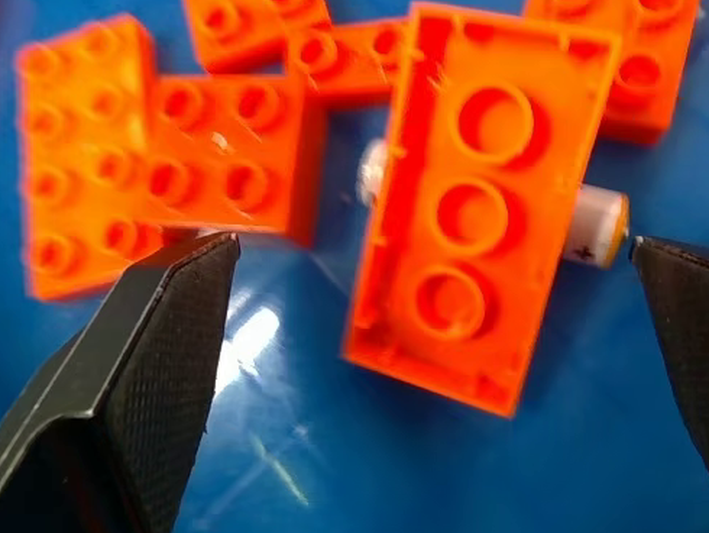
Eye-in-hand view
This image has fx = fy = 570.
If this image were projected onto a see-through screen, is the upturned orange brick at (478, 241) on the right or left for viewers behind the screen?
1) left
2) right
1

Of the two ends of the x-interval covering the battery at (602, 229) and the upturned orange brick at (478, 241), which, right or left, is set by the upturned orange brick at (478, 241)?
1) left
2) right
1

